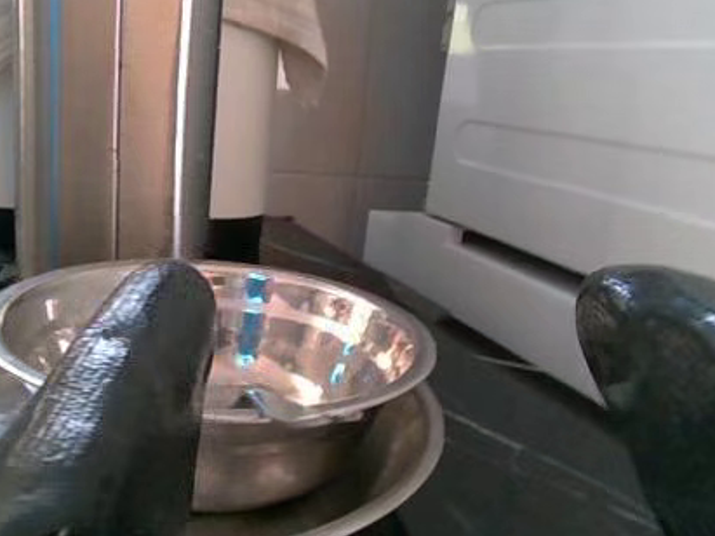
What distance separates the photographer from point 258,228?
0.522 m

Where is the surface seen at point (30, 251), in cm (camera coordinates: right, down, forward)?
(-17.6, -0.9, 36.4)

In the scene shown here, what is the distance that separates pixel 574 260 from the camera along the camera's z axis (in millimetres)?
417

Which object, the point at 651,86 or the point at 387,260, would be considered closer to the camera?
the point at 651,86

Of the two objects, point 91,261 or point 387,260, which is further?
point 387,260

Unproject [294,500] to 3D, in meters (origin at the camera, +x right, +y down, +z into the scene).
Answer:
(-0.020, 0.073, 0.213)

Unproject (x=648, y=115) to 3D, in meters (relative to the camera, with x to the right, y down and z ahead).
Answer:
(0.153, -0.080, 0.375)

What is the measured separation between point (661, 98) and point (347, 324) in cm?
21.9

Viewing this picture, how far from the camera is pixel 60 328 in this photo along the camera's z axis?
0.787 ft

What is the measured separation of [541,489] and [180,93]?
0.260 metres

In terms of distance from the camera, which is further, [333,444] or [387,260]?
[387,260]

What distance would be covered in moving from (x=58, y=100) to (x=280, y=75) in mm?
275

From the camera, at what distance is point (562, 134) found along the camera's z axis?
16.98 inches

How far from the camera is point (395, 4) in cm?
65.9

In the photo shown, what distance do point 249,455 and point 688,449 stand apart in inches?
5.24

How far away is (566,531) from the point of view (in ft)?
0.790

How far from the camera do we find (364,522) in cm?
16.7

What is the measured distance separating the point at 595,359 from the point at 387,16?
0.618 metres

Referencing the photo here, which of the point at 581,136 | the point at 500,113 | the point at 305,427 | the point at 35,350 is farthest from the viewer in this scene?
the point at 500,113

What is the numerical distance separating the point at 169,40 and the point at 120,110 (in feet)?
0.143

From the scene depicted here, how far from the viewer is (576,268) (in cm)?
41.6

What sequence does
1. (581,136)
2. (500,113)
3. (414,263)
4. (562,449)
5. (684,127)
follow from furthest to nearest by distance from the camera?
(414,263), (500,113), (581,136), (684,127), (562,449)

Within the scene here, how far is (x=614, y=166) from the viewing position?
0.394 metres
